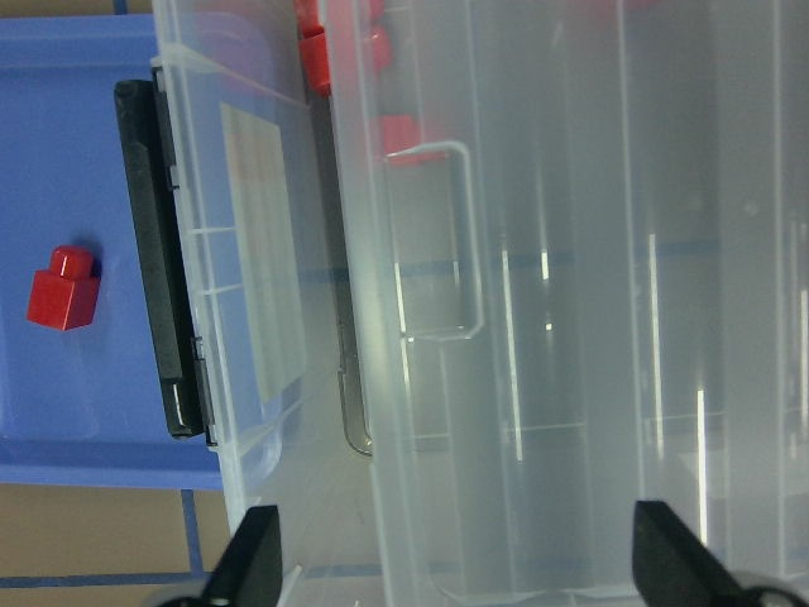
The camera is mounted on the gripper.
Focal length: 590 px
Q: Specify the displacement of the fingertips to the red block at (66, 290), resolved along the gripper's left-right, up-down and forward-back axes.
A: Left: 0.26 metres, up: 0.04 metres and forward: 0.26 metres.
